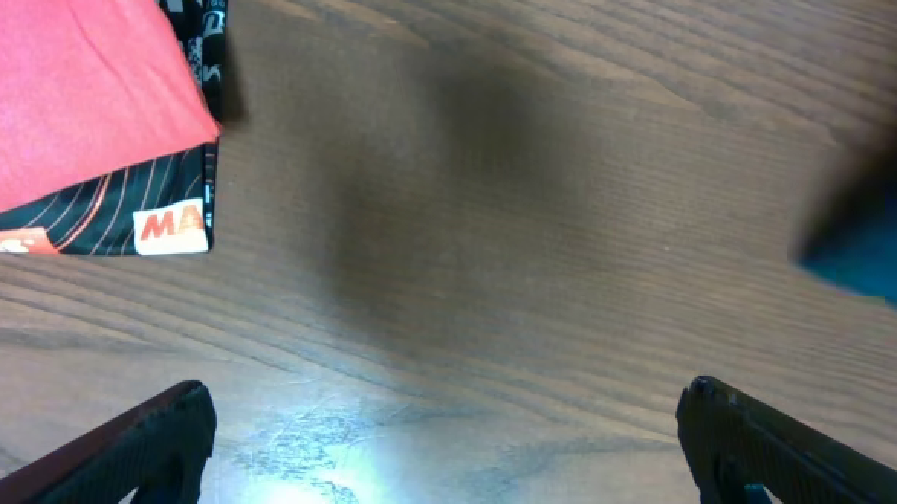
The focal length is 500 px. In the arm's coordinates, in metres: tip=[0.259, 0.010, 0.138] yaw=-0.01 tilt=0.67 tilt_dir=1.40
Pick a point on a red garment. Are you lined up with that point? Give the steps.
Red garment: pixel (61, 78)
Going straight down, the gripper lands at: (406, 361)
Gap right in the image ≈ -0.135 m
Gap up in the image ≈ 0.106 m
Image right, in the arm's axes = (cos(yaw), sin(yaw)) = (cos(-0.01), sin(-0.01)) = (1.000, -0.010)
Image up, in the arm's axes = (-sin(yaw), cos(yaw)) = (0.010, 1.000)
Move = gap right × image right + gap up × image up = -0.135 × (1.000, -0.010) + 0.106 × (0.010, 1.000) = (-0.134, 0.107) m
New position = tip + move = (0.259, 0.010) + (-0.134, 0.107) = (0.125, 0.117) m
Length of the move = √((-0.134)² + 0.107²) = 0.171 m
Lined up (within 0.02 m)? 0.171 ≥ 0.02, so no
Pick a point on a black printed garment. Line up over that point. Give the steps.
Black printed garment: pixel (141, 216)
Going straight down, the gripper lands at: (406, 361)
Gap right in the image ≈ -0.126 m
Gap up in the image ≈ 0.066 m
Image right, in the arm's axes = (cos(yaw), sin(yaw)) = (cos(-0.01), sin(-0.01)) = (1.000, -0.010)
Image up, in the arm's axes = (-sin(yaw), cos(yaw)) = (0.010, 1.000)
Move = gap right × image right + gap up × image up = -0.126 × (1.000, -0.010) + 0.066 × (0.010, 1.000) = (-0.125, 0.067) m
New position = tip + move = (0.259, 0.010) + (-0.125, 0.067) = (0.134, 0.077) m
Length of the move = √((-0.125)² + 0.067²) = 0.142 m
Lined up before moving (within 0.02 m)? 0.142 ≥ 0.02, so no
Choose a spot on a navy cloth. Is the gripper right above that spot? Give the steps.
Navy cloth: pixel (873, 245)
Going straight down, the gripper lands at: (406, 361)
Gap right in the image ≈ 0.261 m
Gap up in the image ≈ 0.064 m
Image right, in the arm's axes = (cos(yaw), sin(yaw)) = (cos(-0.01), sin(-0.01)) = (1.000, -0.010)
Image up, in the arm's axes = (-sin(yaw), cos(yaw)) = (0.010, 1.000)
Move = gap right × image right + gap up × image up = 0.261 × (1.000, -0.010) + 0.064 × (0.010, 1.000) = (0.262, 0.061) m
New position = tip + move = (0.259, 0.010) + (0.262, 0.061) = (0.521, 0.071) m
Length of the move = √(0.262² + 0.061²) = 0.269 m
Lined up (within 0.02 m)? 0.269 ≥ 0.02, so no
